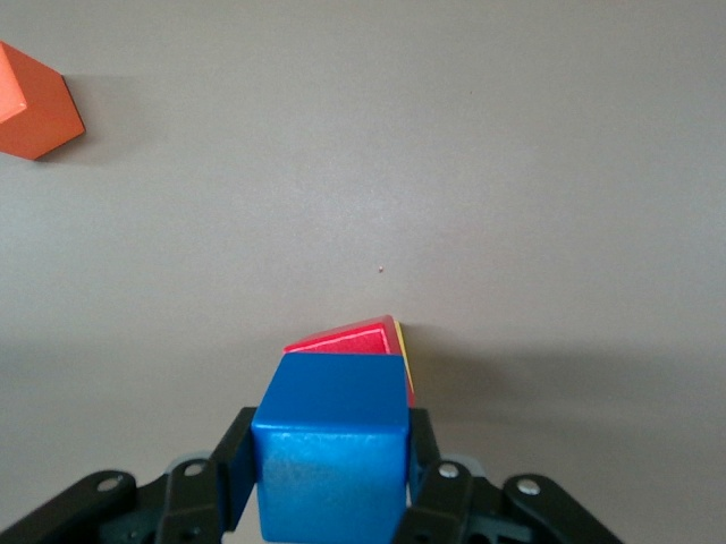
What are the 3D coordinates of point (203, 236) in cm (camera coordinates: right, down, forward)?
(-11.3, -2.6, 30.6)

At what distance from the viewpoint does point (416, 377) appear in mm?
286

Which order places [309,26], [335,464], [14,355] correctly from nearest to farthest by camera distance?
[335,464] < [309,26] < [14,355]

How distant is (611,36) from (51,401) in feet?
1.50

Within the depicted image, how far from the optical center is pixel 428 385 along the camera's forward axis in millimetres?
285

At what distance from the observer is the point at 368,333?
0.651ft

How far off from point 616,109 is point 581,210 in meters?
0.07

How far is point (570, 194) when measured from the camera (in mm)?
273

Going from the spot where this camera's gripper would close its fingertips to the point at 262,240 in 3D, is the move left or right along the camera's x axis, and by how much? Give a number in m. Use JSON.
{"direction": "left", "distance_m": 0.060}

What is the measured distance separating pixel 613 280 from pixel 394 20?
0.22 m

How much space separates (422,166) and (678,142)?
15.6 cm

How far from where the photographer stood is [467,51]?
281mm

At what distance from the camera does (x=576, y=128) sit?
0.27 metres

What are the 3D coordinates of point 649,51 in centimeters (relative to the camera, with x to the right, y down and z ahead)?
(17.4, -13.7, 26.7)

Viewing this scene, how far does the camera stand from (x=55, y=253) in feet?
1.06

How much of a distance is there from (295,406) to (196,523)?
1.95 inches

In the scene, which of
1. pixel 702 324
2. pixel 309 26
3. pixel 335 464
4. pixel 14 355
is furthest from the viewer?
pixel 14 355

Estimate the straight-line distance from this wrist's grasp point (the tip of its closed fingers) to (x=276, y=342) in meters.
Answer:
0.14

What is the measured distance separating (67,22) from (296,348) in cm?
31.0

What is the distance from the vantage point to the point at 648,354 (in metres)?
0.27

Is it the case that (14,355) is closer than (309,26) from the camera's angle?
No

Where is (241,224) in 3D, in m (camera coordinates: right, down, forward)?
(-0.086, -0.034, 0.302)

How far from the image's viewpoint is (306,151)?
0.30 meters

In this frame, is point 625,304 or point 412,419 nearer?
point 412,419

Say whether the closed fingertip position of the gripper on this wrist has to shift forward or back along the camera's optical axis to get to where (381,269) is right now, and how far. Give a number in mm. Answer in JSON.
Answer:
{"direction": "forward", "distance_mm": 126}

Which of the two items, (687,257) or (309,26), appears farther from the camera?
(309,26)

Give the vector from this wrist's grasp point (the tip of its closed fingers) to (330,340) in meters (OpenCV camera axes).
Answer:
(-0.005, -0.029, 0.039)
